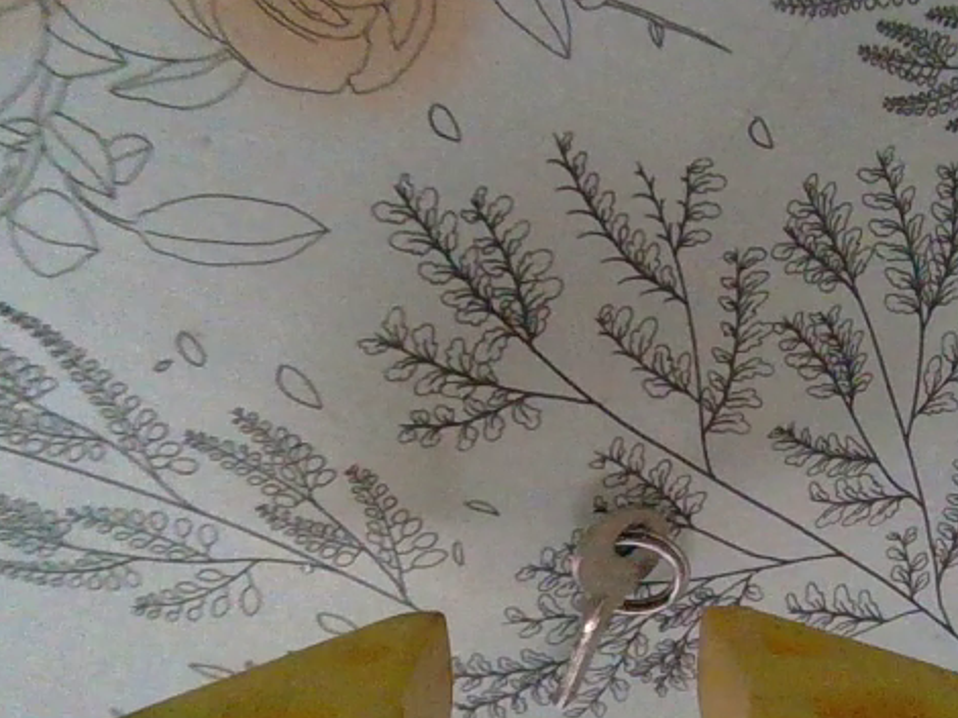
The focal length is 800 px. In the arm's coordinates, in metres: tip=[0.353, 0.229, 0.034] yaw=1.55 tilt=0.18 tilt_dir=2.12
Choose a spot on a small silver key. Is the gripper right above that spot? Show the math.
Small silver key: pixel (608, 578)
Where the gripper would land: (550, 546)
Offset right in the image ~ 0.008 m
Offset up in the image ~ -0.007 m
Image right, in the arm's axes = (cos(yaw), sin(yaw)) = (cos(1.55), sin(1.55)) = (0.021, 1.000)
Image up, in the arm's axes = (-sin(yaw), cos(yaw)) = (-1.000, 0.021)
Move = offset right * image right + offset up * image up = 0.008 * (0.021, 1.000) + (-0.007) * (-1.000, 0.021) = (0.007, 0.008) m
Goal = tip + move = (0.353, 0.229) + (0.007, 0.008) = (0.360, 0.237) m
Distance to move = sqrt(0.007**2 + 0.008**2) = 0.011 m
Lined up (within 0.02 m)? 0.011 < 0.02, so yes
